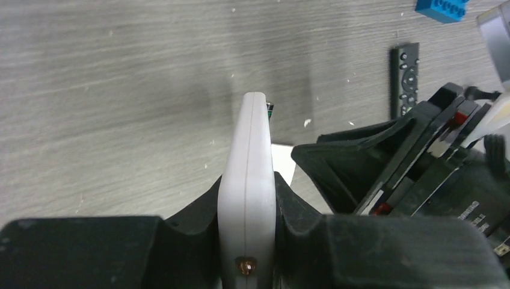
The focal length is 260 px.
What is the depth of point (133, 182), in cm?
21.7
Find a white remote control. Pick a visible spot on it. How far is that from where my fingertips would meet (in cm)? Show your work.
Where the fingertips would meet: pixel (249, 177), depth ≈ 14.9 cm
White remote control: pixel (248, 162), depth ≈ 8.8 cm
Forward = object depth − fingertip depth = 8.8 − 14.9 = -6.1 cm
Right of the fingertips ≈ 0.1 cm
Down from the fingertips ≈ -1.2 cm
Straight-line distance = √(forward² + right² + down²) = √((-6.1)² + 0.1² + (-1.2)²) = 6.2 cm
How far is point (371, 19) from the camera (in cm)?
28.0
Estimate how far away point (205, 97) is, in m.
0.22
